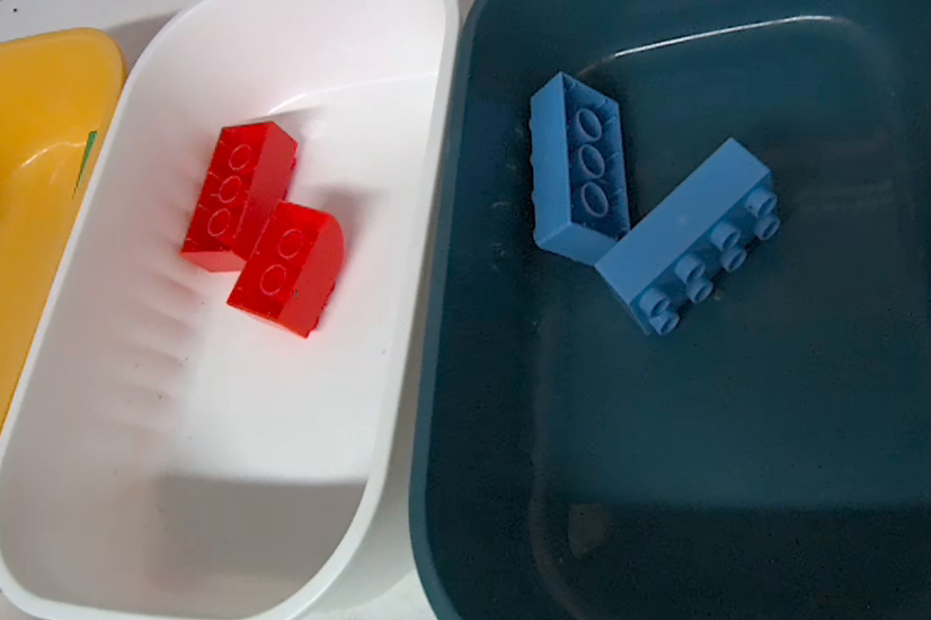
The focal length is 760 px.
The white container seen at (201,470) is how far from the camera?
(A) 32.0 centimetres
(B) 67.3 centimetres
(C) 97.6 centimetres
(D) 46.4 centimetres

A

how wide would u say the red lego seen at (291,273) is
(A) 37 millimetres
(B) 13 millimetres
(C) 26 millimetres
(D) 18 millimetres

A

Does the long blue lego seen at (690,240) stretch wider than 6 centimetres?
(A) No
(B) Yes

A

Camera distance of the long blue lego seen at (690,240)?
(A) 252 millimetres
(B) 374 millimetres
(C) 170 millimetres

A

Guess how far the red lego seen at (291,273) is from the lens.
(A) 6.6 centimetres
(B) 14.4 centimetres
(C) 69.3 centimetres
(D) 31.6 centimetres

D

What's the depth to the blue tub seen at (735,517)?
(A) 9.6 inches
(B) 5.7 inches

A

